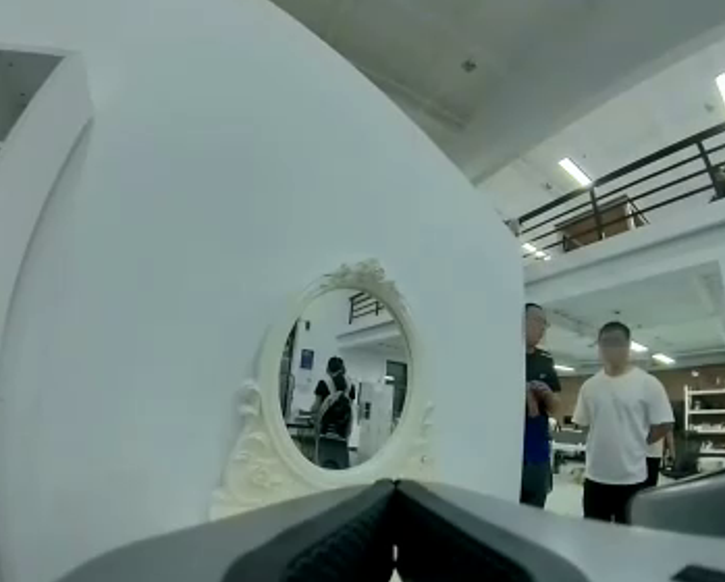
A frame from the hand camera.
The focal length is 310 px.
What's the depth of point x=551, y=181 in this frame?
5101 millimeters.
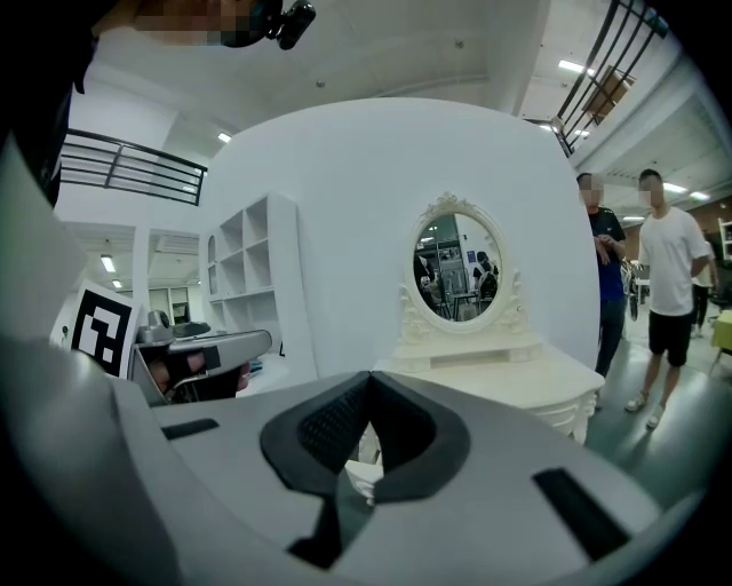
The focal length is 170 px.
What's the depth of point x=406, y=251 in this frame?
849 millimeters.
